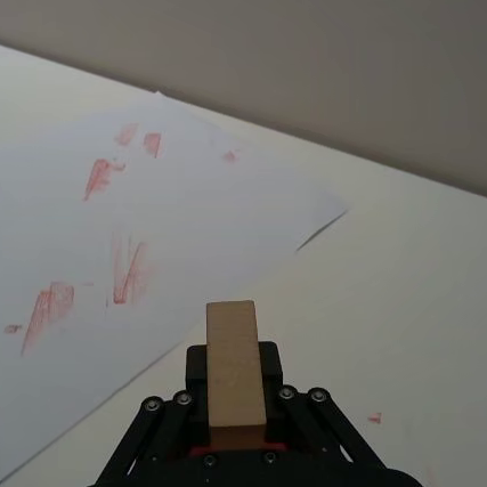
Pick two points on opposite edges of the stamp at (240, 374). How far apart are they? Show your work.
Physical span ≈ 1.8 cm
Endpoints: (206, 376), (262, 374)
Span in the image = √((262 − 206)² + (376 − 374)²) = 56 px
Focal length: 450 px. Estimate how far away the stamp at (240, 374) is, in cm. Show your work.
Depth = focal length × physical span ÷ span in the image = 450 × 1.8 ÷ 56 = 14.5 cm
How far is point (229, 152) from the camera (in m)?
0.35
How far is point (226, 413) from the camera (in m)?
0.14
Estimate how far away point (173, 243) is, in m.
0.28
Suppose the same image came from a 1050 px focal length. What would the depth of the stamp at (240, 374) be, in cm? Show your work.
Depth = focal length × physical span ÷ span in the image = 1050 × 1.8 ÷ 56 = 33.8 cm
